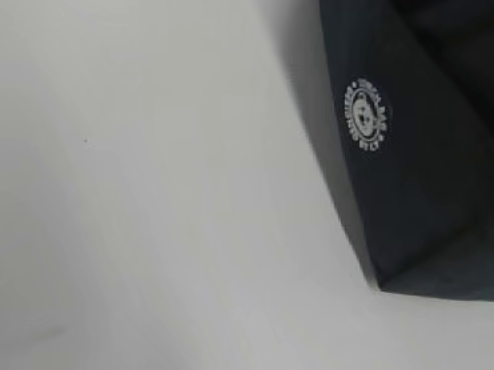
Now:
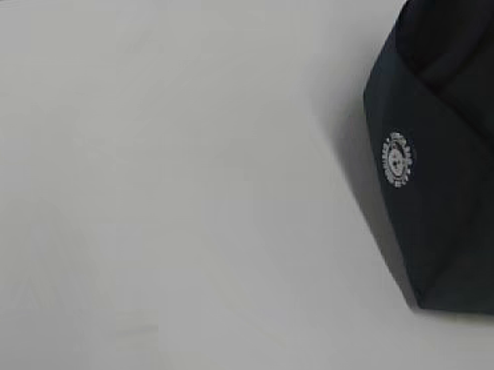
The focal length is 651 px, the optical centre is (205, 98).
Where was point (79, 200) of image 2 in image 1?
out of view
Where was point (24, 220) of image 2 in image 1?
out of view
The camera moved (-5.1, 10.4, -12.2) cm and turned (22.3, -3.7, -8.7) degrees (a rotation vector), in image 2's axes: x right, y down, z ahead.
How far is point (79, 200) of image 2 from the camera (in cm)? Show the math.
Same point in image 1: out of view, so can't triangulate
Depth ~ 43.6 cm
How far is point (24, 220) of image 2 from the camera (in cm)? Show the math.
Same point in image 1: out of view, so can't triangulate
Depth ~ 42.5 cm
